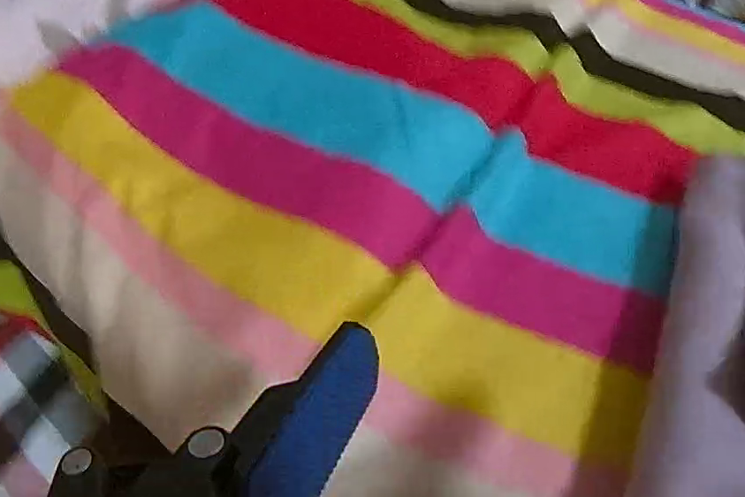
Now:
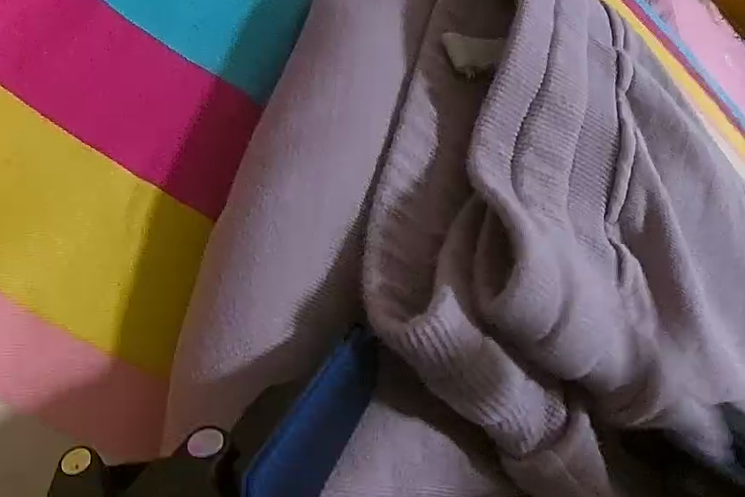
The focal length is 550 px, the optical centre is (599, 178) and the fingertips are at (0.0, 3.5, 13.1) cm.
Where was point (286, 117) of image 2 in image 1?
[682, 304]
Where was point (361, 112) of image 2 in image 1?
[728, 289]
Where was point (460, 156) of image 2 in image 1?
out of view
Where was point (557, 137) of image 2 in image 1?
out of view
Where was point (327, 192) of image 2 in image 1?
[715, 344]
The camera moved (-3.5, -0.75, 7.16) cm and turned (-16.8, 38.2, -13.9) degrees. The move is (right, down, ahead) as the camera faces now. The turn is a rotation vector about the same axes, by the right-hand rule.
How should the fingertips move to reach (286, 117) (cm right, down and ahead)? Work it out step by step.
Match in image 1: (682, 304)
Lens distortion: too large to triangulate
Depth by eye ≈ 12.2 cm
Right of the camera ≈ -7.9 cm
Down from the camera ≈ -1.6 cm
From the fingertips = (right, down, depth) - fingertips = (-7.9, -1.6, 12.2) - (0.0, 3.5, 13.1) = (-7.9, -5.1, -0.9) cm
Would the fingertips close on that exact spot? no
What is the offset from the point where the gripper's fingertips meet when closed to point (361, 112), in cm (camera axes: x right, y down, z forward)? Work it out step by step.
Match in image 1: (728, 289)
Lens distortion: too large to triangulate
Depth by eye ≈ 13.6 cm
Right of the camera ≈ -6.4 cm
Down from the camera ≈ -1.8 cm
From the fingertips = (right, down, depth) - fingertips = (-6.4, -1.8, 13.6) - (0.0, 3.5, 13.1) = (-6.4, -5.3, 0.5) cm
Would the fingertips close on that exact spot? no
